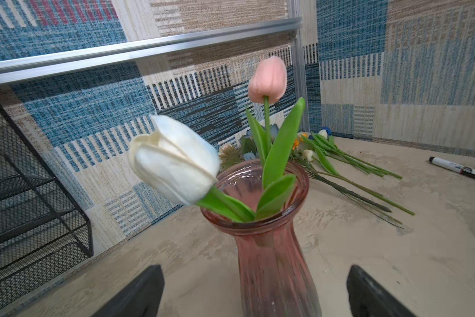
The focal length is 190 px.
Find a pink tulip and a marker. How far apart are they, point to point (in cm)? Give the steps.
Pink tulip: at (268, 81), depth ≈ 17.5 cm
Marker: at (464, 170), depth ≈ 42.0 cm
Gap across the image ≈ 45.5 cm
Depth gap = 42.0 − 17.5 = 24.5 cm
Straight-line distance = √(gap across the image² + depth gap²) = √(45.5² + 24.5²) = 51.7 cm
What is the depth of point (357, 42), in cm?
59.8
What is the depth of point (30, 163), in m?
0.357
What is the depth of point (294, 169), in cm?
18.8
